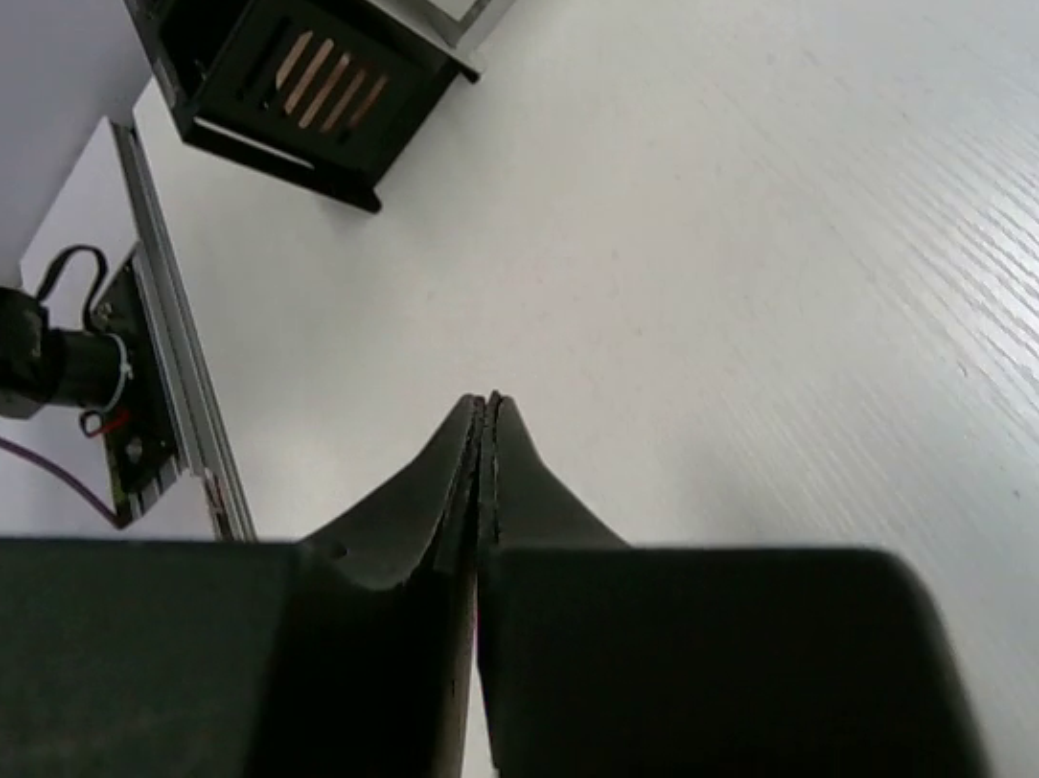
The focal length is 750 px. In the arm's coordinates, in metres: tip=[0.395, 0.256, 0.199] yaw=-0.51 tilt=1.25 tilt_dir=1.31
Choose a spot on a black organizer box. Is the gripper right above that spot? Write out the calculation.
Black organizer box: pixel (292, 79)
Spot straight below the gripper: (783, 476)
Error right in the picture ≈ -0.203 m
Error up in the picture ≈ 0.206 m
Picture right, in the arm's axes = (cos(yaw), sin(yaw)) = (cos(-0.51), sin(-0.51)) = (0.873, -0.488)
Picture up, in the arm's axes = (-sin(yaw), cos(yaw)) = (0.488, 0.873)
Move = error right × picture right + error up × picture up = -0.203 × (0.873, -0.488) + 0.206 × (0.488, 0.873) = (-0.077, 0.279) m
New position = tip + move = (0.395, 0.256) + (-0.077, 0.279) = (0.318, 0.535) m
Length of the move = √((-0.077)² + 0.279²) = 0.289 m
Lined up (within 0.02 m)? 0.289 ≥ 0.02, so no
